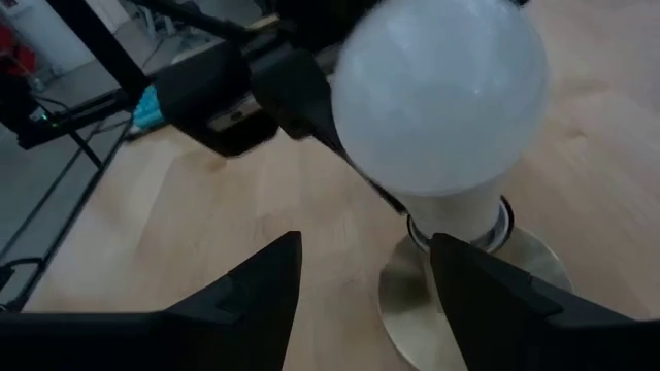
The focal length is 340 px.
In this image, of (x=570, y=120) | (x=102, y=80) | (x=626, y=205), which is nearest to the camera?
(x=626, y=205)

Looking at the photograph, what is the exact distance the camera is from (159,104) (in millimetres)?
148

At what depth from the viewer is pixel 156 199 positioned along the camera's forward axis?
36.9 centimetres

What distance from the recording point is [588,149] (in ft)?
0.74

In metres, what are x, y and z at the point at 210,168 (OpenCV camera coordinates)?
(-0.135, -0.021, 0.373)

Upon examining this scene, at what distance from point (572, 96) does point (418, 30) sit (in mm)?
251

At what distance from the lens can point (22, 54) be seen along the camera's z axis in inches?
144.60

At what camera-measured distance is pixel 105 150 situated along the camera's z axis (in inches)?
20.30

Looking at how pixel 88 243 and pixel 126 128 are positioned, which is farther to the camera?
pixel 126 128

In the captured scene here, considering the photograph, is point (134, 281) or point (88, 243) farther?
point (88, 243)

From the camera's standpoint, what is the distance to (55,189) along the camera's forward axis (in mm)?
2419

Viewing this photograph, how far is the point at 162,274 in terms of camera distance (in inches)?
11.21

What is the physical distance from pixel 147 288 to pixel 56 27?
489.8 cm

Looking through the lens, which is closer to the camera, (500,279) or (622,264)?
(500,279)

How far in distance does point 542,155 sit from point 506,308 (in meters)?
0.21

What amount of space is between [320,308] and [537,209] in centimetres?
15.0

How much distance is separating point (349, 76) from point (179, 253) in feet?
0.87

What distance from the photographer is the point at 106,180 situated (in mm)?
443

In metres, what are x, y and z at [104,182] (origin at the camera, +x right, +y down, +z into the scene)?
(-0.301, -0.005, 0.441)

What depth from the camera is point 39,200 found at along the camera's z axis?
2328 millimetres

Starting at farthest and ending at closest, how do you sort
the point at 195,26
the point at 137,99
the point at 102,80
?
the point at 102,80 → the point at 137,99 → the point at 195,26

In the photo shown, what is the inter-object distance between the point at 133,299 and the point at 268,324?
25.7cm

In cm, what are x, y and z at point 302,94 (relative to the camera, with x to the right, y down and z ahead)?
(-1.3, -3.9, 14.3)
